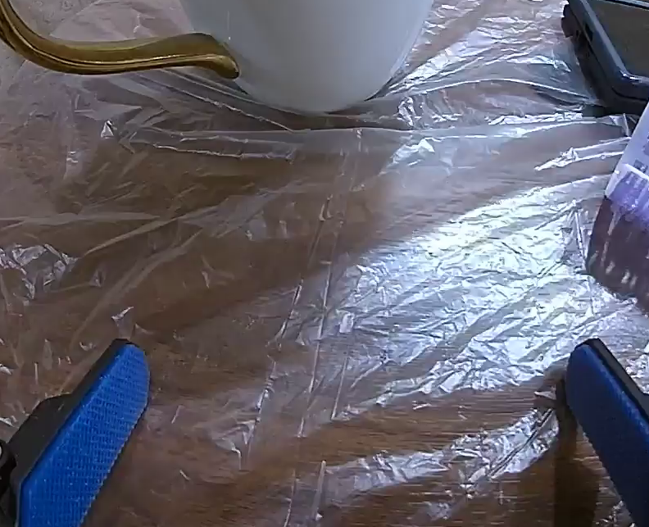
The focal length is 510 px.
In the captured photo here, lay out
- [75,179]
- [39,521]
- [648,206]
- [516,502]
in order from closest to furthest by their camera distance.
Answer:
[39,521] → [516,502] → [648,206] → [75,179]

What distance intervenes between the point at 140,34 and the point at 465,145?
138mm

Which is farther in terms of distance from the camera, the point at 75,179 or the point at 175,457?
the point at 75,179

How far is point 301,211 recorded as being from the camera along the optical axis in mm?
137

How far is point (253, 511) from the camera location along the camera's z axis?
0.331 feet

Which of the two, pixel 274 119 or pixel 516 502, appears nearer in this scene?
pixel 516 502

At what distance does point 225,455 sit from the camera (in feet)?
0.352

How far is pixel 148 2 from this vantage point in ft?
0.645

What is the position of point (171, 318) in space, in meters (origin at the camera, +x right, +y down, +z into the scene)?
(-0.039, 0.014, 0.124)

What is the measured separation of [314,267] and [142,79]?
0.336 feet

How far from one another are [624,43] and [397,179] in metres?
0.110

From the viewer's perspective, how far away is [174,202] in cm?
14.1

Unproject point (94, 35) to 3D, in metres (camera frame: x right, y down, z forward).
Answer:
(-0.102, -0.096, 0.187)

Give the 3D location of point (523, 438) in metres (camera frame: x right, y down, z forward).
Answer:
(0.045, 0.041, 0.105)

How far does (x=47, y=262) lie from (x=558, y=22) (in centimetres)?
21.3

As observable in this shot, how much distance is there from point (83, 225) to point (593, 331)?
14.6cm

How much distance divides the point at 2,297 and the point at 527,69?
0.193m

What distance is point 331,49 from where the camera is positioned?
12.8 cm

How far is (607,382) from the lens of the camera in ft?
0.290

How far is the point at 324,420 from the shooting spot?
0.110 meters

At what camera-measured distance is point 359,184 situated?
14.1cm

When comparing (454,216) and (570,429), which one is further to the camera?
(454,216)

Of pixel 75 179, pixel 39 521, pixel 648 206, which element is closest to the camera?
pixel 39 521
